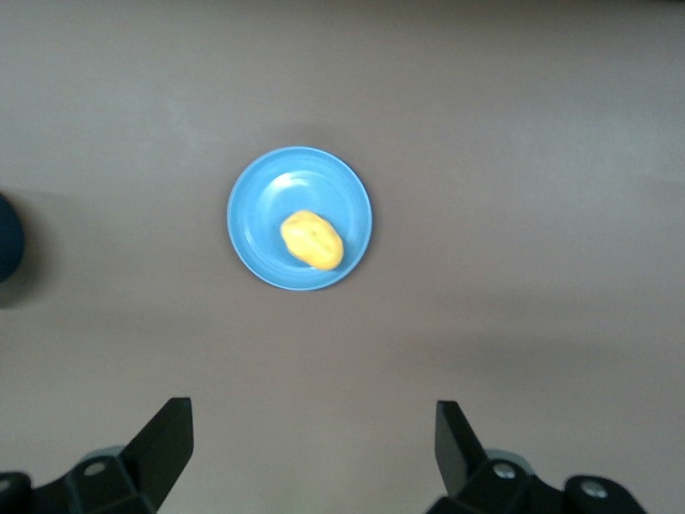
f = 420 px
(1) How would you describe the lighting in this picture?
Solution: Dim and soft, with gentle shadows
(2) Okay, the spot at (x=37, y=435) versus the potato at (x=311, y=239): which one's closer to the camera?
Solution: potato at (x=311, y=239)
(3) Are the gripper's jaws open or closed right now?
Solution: The gripper is open, with its two black fingers spread wide apart.
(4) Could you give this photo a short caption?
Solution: Yellow lump on a blue plate
